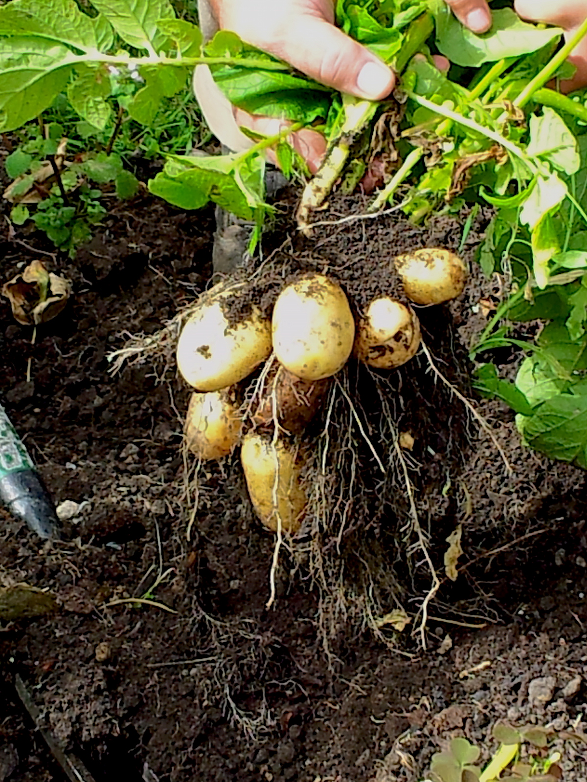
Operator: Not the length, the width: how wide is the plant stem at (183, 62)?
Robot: I'd say 0.006 m.
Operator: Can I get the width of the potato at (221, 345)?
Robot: Probably around 0.051 m.
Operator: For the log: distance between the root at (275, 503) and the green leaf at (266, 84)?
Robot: About 0.266 m, straight-line.
